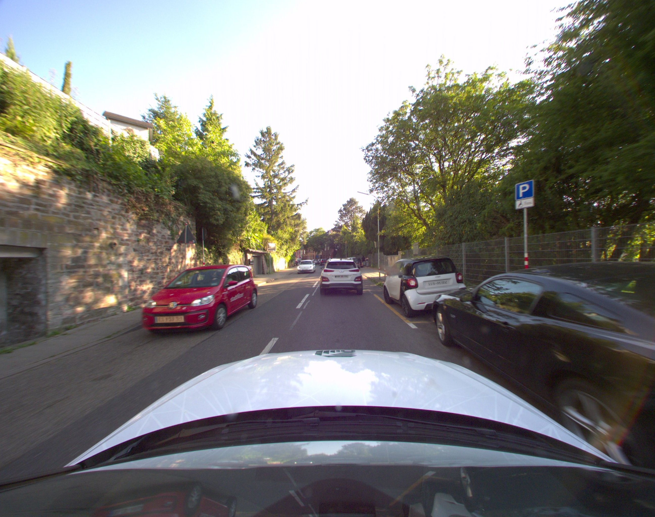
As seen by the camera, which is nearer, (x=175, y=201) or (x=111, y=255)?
(x=111, y=255)

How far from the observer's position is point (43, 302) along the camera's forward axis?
549 centimetres

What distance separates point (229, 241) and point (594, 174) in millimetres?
14921

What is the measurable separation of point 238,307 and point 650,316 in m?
6.96

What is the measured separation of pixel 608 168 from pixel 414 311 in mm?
4812

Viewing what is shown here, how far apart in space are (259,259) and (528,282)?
24764 mm

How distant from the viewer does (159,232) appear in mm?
8973

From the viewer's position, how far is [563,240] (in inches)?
259

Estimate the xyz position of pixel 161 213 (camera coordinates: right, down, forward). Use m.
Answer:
(-6.27, -1.58, 8.98)

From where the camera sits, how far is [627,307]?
5.46 ft

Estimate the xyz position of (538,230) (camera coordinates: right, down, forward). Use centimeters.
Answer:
(606, -77, 719)

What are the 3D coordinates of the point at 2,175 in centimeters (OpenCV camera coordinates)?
(-631, -155, 470)

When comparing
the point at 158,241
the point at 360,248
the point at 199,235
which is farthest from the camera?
the point at 360,248

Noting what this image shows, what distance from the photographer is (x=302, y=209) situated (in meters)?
38.8

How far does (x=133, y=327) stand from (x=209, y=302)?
7.56 feet

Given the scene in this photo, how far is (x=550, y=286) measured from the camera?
2.15 m

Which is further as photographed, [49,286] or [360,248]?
[360,248]

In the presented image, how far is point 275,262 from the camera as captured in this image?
3145 centimetres

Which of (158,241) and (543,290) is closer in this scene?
(543,290)

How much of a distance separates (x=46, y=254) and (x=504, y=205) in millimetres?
11962

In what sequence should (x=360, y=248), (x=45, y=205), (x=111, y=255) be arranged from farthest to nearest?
1. (x=360, y=248)
2. (x=111, y=255)
3. (x=45, y=205)

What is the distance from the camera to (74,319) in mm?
5940

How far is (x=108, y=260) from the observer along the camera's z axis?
687cm
